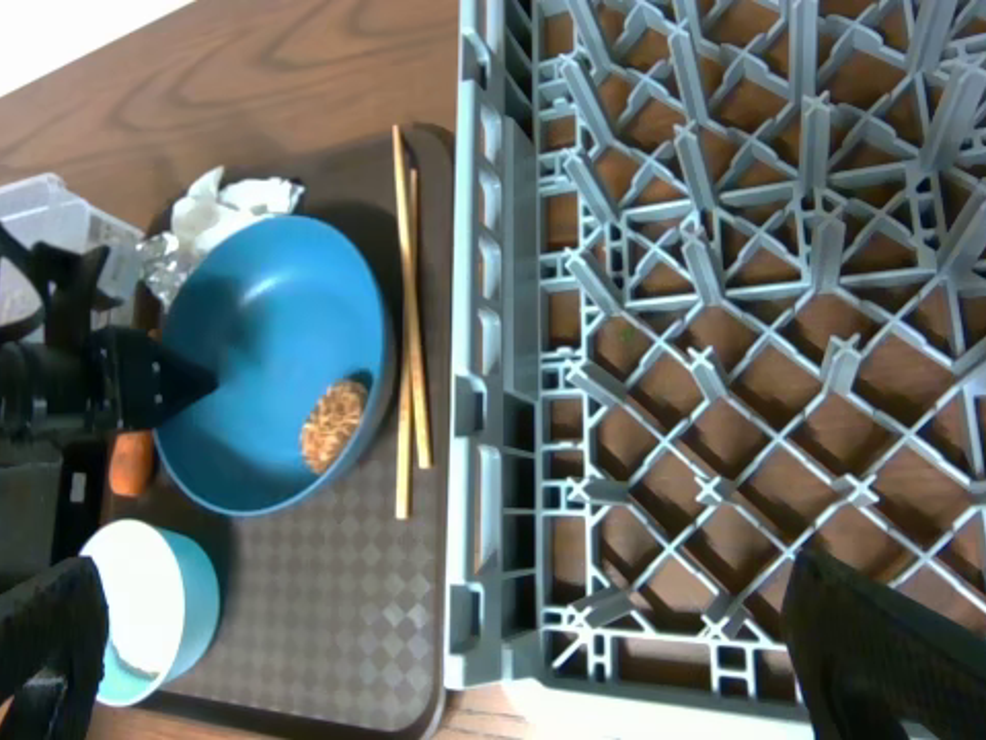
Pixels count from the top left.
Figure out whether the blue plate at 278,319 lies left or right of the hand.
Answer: Pretty sure it's left.
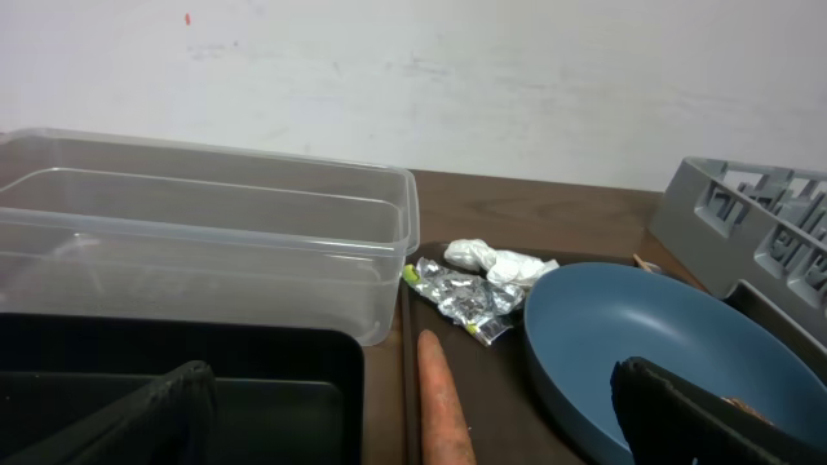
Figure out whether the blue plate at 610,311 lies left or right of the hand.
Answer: Pretty sure it's right.
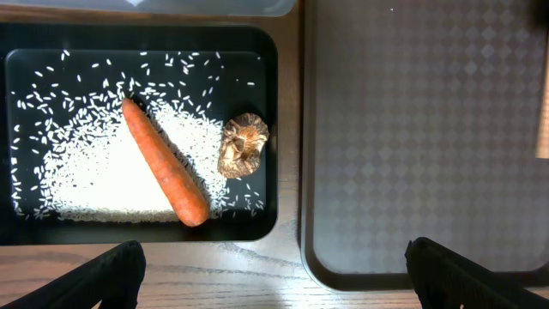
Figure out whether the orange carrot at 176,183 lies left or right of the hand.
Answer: Pretty sure it's left.
